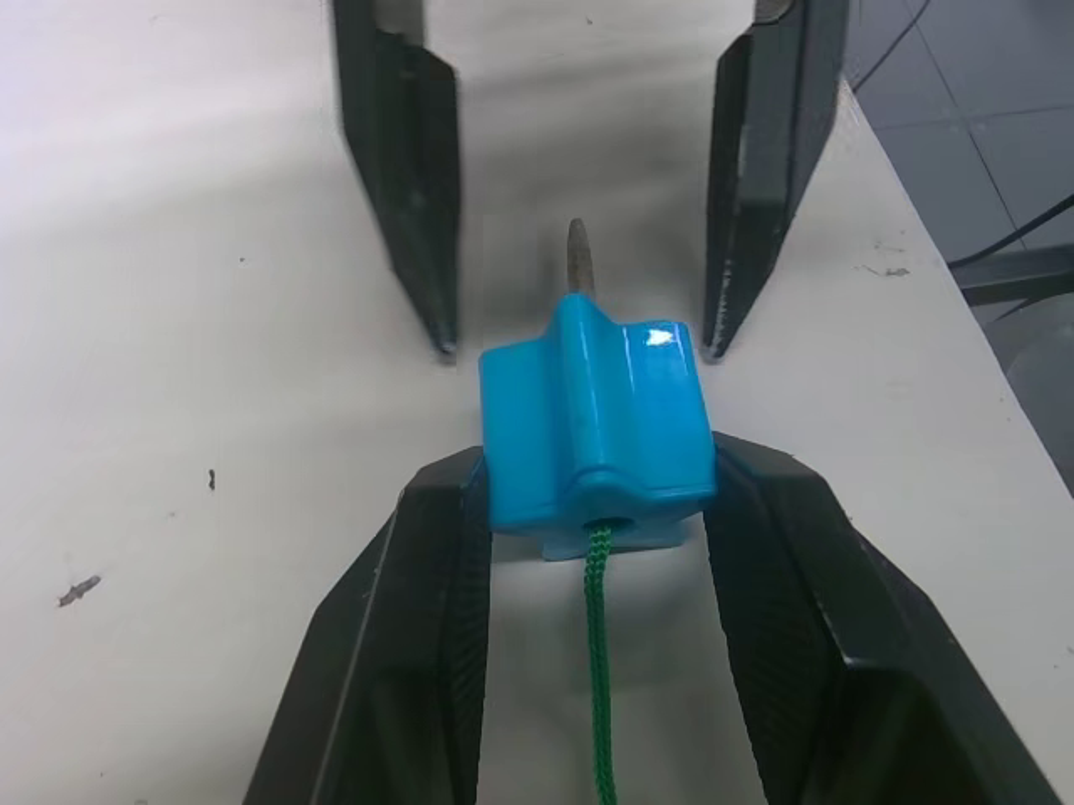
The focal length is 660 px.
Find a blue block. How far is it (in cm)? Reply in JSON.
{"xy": [591, 420], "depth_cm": 8.1}
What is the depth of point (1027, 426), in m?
0.108
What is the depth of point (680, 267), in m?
0.128
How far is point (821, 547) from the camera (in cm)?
6.6
